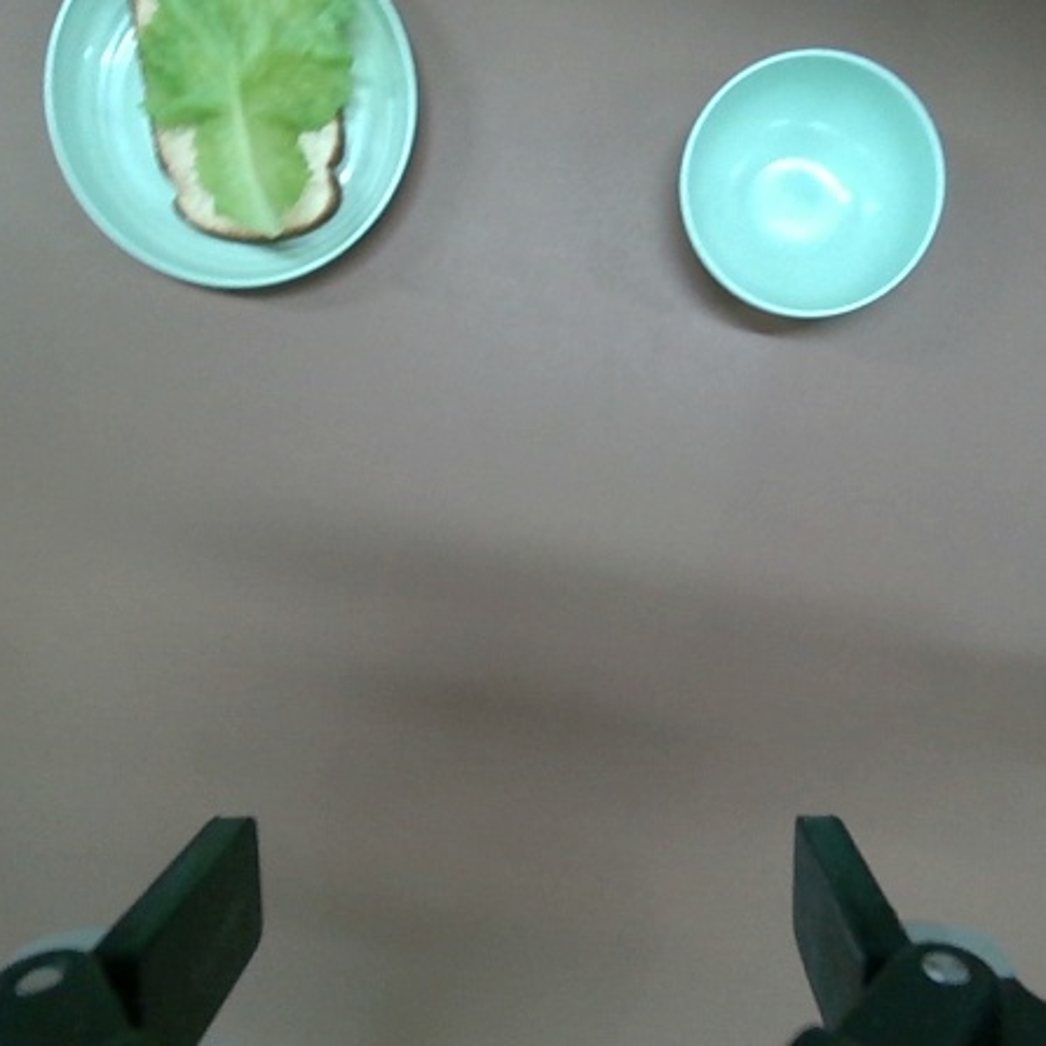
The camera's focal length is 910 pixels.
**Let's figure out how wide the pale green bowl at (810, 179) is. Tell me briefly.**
Around 13.5 centimeters across.

